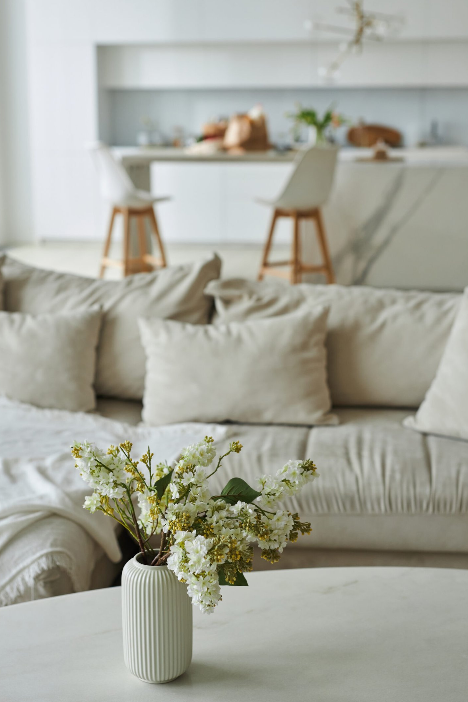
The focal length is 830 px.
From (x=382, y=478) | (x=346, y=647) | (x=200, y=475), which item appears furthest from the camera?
(x=382, y=478)

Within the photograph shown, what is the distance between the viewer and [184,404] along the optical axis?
7.75 feet

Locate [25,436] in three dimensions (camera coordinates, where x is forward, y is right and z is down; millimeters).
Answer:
(2290, -577, 235)

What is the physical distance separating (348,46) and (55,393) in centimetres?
419

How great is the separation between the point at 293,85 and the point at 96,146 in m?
2.94

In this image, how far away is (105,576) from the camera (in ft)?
6.47

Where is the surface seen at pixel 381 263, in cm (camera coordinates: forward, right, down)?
(552, 98, -58)

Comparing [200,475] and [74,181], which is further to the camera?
[74,181]

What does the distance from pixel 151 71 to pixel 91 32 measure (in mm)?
641

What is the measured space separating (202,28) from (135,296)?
17.5 ft

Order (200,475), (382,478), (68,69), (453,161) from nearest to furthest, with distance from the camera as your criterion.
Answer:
(200,475) < (382,478) < (453,161) < (68,69)

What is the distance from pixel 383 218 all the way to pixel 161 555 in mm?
4628

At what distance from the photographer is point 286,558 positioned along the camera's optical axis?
6.84 ft

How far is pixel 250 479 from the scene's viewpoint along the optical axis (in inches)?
80.7

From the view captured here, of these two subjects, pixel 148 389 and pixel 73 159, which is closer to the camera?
pixel 148 389

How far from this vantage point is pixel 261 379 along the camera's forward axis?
7.66 ft

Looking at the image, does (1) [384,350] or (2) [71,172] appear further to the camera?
(2) [71,172]

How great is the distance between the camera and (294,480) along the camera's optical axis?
1043 millimetres

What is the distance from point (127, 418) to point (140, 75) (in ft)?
19.3

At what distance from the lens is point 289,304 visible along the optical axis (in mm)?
2567

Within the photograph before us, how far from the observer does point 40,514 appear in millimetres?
1819

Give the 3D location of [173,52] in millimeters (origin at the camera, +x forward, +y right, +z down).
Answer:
(7558, -556, -2737)

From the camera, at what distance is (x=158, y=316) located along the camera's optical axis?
8.41ft
